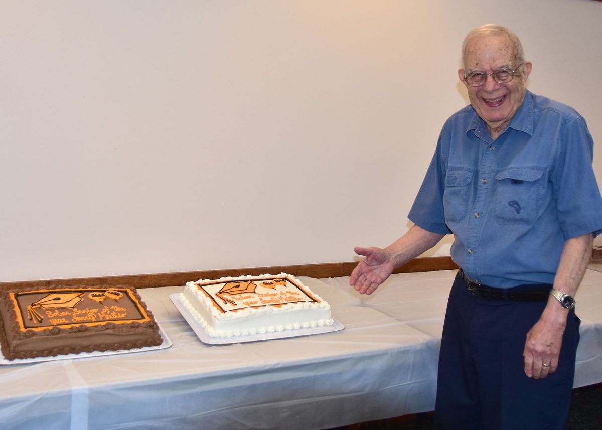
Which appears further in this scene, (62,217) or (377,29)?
(377,29)

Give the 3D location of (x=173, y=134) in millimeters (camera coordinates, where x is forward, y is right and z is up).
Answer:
(2223, -482, 306)

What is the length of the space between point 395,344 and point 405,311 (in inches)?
15.7

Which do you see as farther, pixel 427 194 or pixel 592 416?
pixel 592 416

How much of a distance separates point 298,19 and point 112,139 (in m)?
0.89

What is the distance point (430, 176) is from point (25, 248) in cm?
142

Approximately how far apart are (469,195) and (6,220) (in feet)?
5.07

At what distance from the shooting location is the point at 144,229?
7.36 ft

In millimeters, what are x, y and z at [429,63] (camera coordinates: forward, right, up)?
(2715, 594, 702)

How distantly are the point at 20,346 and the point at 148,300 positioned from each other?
0.63 m

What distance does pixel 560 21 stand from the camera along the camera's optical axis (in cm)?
295

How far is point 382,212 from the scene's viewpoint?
2.74 m

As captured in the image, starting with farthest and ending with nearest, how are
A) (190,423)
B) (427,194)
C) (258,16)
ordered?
(258,16), (427,194), (190,423)

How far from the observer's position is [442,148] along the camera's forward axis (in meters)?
1.77

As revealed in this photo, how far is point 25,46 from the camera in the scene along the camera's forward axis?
1.97 m

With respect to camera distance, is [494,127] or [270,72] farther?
[270,72]

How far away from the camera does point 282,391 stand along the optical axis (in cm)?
160

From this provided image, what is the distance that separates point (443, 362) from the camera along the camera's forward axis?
1710 mm

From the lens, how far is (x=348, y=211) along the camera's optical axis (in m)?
2.65

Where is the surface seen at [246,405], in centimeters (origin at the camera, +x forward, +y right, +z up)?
(156, -14, -51)

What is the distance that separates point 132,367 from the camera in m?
1.48

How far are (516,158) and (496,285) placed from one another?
336mm

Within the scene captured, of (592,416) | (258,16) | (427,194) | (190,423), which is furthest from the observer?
(592,416)
